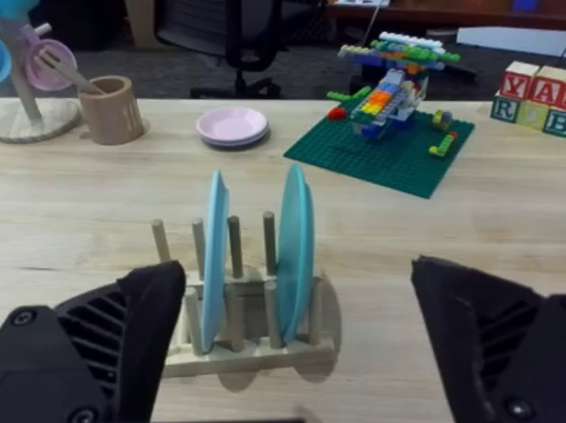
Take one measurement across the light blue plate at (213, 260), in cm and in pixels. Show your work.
True span ≈ 10.6 cm
Edge pixels: (210, 350), (218, 171)
Span in the image = sqrt((218 - 210)^2 + (350 - 171)^2) = 179 px
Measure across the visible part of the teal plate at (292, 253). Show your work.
True span ≈ 10.2 cm
Edge pixels: (291, 341), (300, 170)
Span in the image = sqrt((300 - 291)^2 + (341 - 170)^2) = 171 px
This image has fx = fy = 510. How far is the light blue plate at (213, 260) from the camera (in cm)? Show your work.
Distance from the camera = focal length * true span / span in the image = 510 * 10.6 / 179 = 30.2 cm
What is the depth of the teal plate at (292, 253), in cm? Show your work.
Distance from the camera = focal length * true span / span in the image = 510 * 10.2 / 171 = 30.4 cm
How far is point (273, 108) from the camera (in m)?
0.62
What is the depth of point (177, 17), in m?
1.99
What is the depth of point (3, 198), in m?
0.49
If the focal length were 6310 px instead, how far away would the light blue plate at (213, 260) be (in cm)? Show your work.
Distance from the camera = focal length * true span / span in the image = 6310 * 10.6 / 179 = 373.7 cm
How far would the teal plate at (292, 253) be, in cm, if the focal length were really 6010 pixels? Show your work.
Distance from the camera = focal length * true span / span in the image = 6010 * 10.2 / 171 = 358.5 cm
